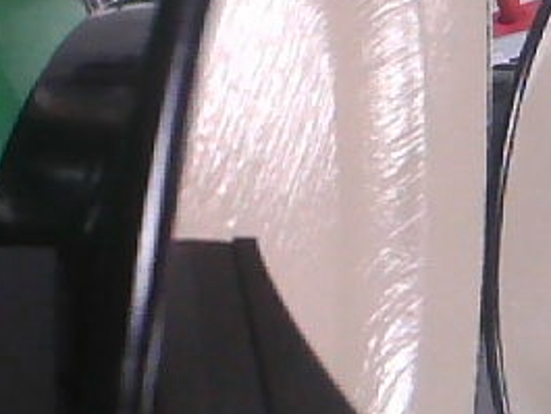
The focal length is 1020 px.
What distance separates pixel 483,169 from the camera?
27.7 cm

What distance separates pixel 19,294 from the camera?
9.7 cm

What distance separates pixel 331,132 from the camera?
21.0 cm

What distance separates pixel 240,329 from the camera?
9.6 cm

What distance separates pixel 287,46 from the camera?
18.7 cm

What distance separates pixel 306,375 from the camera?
9.2 cm

